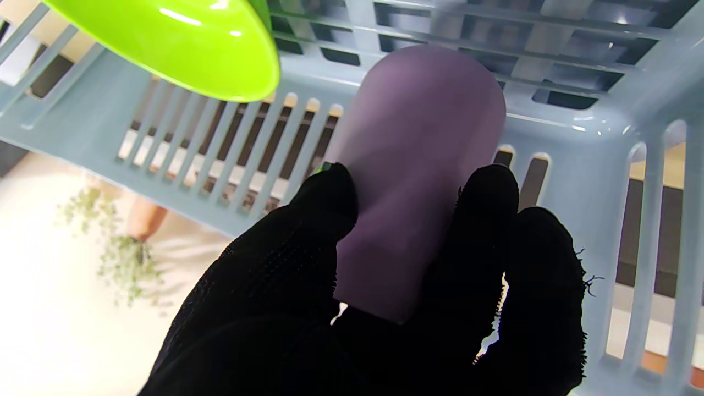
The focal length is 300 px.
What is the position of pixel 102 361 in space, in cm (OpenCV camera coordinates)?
(-39.5, 26.0, 49.0)

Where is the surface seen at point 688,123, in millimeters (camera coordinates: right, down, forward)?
(150, -35, 127)

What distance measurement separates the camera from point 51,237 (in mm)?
578

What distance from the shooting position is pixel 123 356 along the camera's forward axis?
1.586ft

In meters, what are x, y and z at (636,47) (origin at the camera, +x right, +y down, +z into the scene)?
(0.126, -0.067, 0.126)

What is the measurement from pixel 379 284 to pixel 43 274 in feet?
2.44

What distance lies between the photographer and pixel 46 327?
534mm

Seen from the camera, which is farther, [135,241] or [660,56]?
[135,241]

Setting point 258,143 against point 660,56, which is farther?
point 258,143

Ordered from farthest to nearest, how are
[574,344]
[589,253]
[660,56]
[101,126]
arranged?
[101,126] → [589,253] → [660,56] → [574,344]

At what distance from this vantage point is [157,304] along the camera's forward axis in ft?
1.63

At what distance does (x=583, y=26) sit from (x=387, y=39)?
91 millimetres

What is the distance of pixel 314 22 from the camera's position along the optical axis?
180 millimetres

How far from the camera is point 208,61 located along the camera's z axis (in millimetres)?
199

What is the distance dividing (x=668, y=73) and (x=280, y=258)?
0.18 meters

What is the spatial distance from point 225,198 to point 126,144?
120 millimetres

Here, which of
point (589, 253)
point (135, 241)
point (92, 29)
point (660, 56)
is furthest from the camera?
point (135, 241)

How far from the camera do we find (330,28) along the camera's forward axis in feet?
0.60

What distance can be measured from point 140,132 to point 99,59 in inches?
2.73

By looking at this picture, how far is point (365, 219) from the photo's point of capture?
11.1 centimetres

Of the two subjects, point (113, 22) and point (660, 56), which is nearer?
point (660, 56)

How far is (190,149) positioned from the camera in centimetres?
25.6

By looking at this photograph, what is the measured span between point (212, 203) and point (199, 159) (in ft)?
0.14
